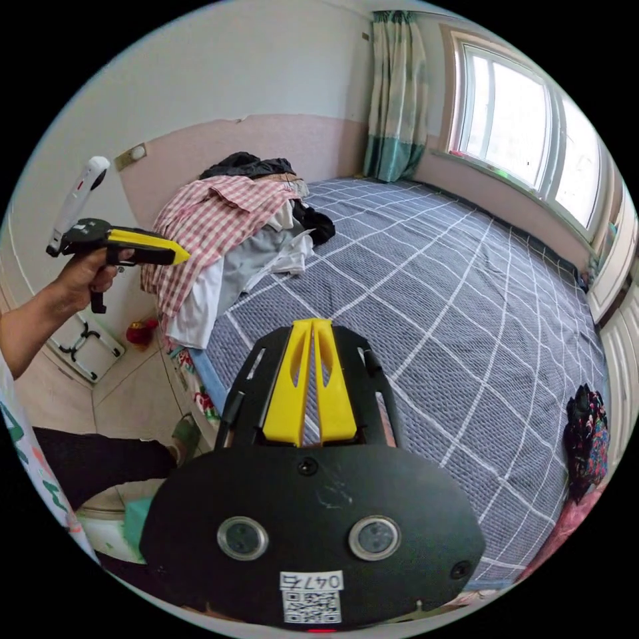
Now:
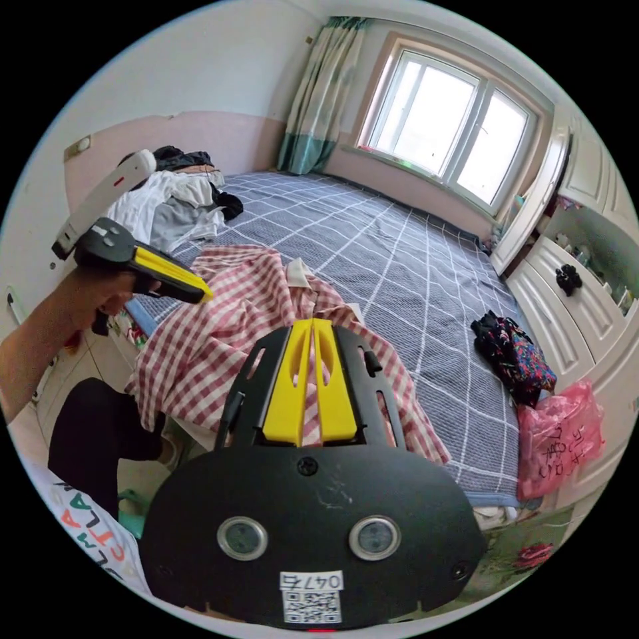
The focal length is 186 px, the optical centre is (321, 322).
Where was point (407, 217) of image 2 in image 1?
[509, 240]
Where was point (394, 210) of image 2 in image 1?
[495, 228]
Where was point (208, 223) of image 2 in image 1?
[293, 251]
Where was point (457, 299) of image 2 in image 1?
[561, 368]
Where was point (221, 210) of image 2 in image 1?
[309, 234]
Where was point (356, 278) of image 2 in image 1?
[472, 346]
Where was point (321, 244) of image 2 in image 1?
[431, 288]
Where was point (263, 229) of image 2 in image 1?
[361, 261]
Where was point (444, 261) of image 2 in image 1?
[551, 306]
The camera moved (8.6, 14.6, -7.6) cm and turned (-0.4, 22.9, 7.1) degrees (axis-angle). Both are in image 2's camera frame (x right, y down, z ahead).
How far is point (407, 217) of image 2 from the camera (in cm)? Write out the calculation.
Same point in image 1: (509, 240)
Lens distortion: too large to triangulate
Depth by eye: about 120.4 cm
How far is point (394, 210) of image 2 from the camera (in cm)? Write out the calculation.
Same point in image 1: (495, 228)
Lens distortion: too large to triangulate
Depth by eye: about 124.2 cm
